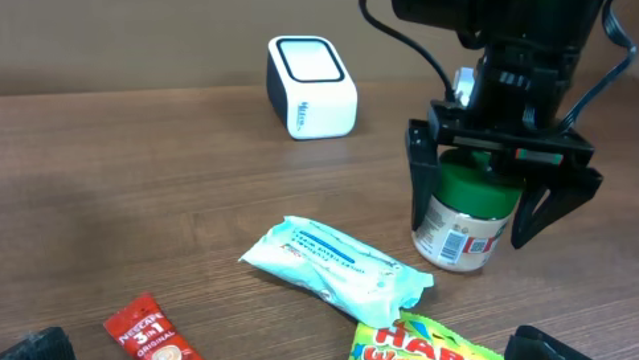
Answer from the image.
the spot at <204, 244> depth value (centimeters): 35.0
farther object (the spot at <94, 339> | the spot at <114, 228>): spot at <114, 228>
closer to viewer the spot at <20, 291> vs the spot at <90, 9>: spot at <20, 291>
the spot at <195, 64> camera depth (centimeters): 59.3
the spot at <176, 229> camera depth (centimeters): 35.9
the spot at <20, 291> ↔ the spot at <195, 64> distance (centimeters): 39.2
